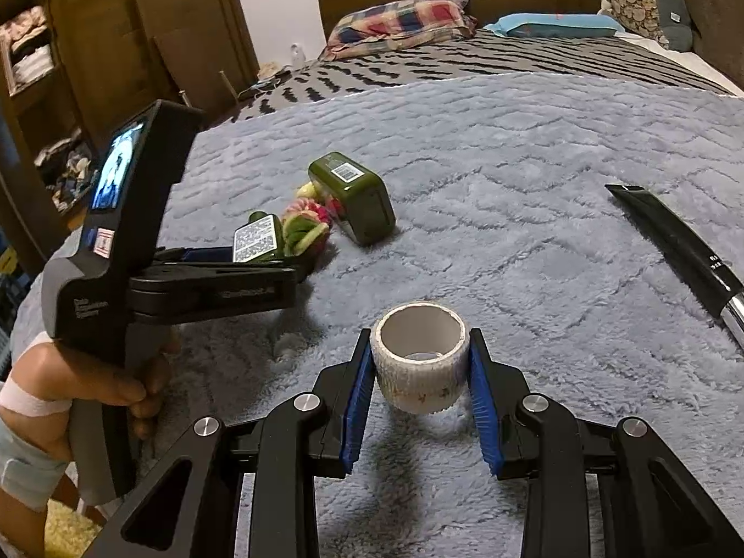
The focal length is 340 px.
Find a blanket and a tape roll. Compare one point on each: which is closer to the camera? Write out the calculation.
Blanket: pixel (527, 226), depth ≈ 20.7 cm
Tape roll: pixel (420, 363), depth ≈ 9.5 cm
Depths: 9.5 < 20.7
Closer: tape roll
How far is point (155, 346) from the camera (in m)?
0.116
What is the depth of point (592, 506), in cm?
7.3
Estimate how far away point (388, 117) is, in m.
0.440
